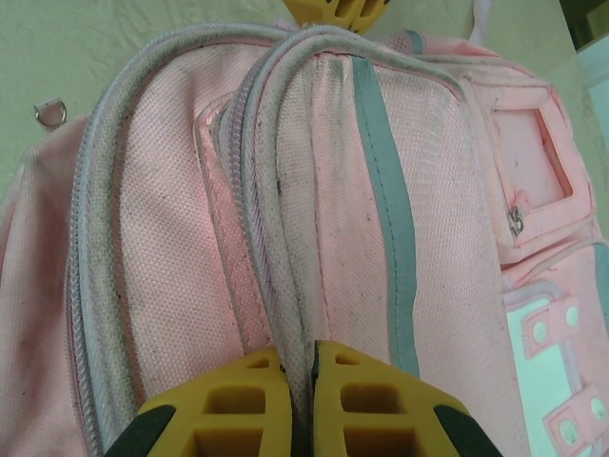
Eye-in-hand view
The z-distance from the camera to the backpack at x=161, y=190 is 9.1 cm.
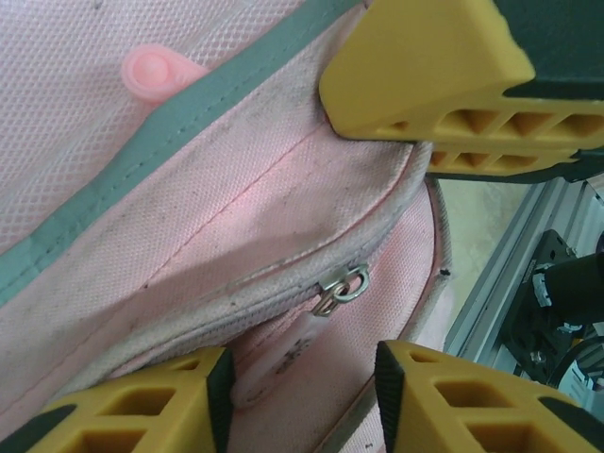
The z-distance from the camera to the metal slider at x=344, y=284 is 8.8 cm.
